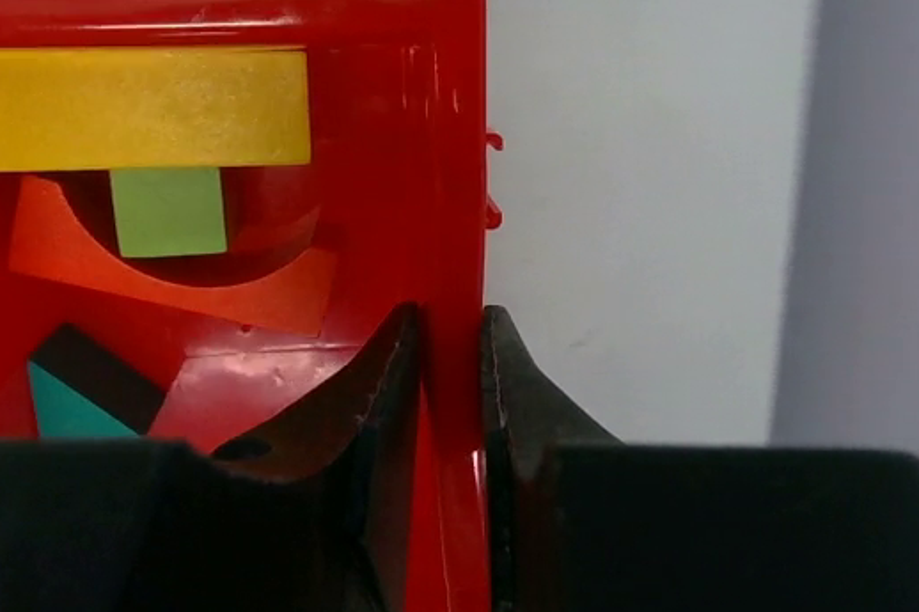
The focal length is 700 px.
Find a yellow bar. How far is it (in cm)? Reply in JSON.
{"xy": [15, 109], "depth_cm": 12.8}
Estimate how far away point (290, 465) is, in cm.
6.7
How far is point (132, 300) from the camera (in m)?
0.18
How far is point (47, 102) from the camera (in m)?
0.13
